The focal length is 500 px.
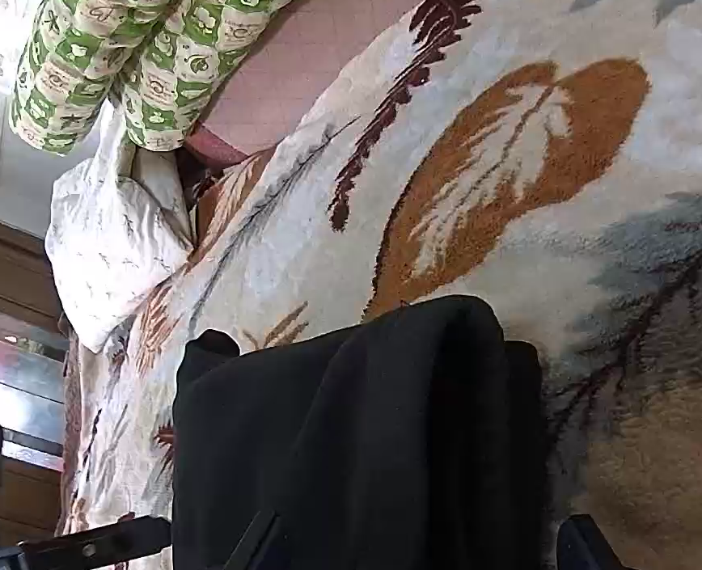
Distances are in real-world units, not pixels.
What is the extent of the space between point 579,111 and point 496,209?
5.7 cm

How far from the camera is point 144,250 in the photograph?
57.0 cm

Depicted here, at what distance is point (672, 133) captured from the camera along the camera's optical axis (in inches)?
5.59

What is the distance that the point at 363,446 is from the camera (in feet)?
0.442

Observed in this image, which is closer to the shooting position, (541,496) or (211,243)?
(541,496)

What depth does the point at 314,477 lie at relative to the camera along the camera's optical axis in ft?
0.461

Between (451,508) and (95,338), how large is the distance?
0.764m

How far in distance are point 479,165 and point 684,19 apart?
0.393ft

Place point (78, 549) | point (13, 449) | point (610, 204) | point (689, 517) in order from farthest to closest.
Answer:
point (13, 449), point (78, 549), point (610, 204), point (689, 517)

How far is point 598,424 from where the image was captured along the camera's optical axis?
0.125 m

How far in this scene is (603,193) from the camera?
0.156 meters

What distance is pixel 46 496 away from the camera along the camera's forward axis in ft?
3.458

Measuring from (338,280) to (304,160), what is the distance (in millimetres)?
184

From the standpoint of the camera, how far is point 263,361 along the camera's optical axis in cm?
19.6

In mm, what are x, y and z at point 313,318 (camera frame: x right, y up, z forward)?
(-21, -18, 280)

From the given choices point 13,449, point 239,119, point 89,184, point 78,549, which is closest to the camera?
point 78,549

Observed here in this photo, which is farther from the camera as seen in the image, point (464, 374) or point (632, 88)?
point (632, 88)

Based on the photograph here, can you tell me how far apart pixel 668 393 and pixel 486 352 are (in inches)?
2.08

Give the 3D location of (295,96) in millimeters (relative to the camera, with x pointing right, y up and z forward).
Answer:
(-59, 192, 478)

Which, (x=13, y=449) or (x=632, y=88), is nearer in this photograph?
(x=632, y=88)

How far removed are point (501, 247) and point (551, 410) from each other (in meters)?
0.070

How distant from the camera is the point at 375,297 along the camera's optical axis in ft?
0.787

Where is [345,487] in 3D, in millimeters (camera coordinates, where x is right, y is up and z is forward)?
(-2, -57, 134)
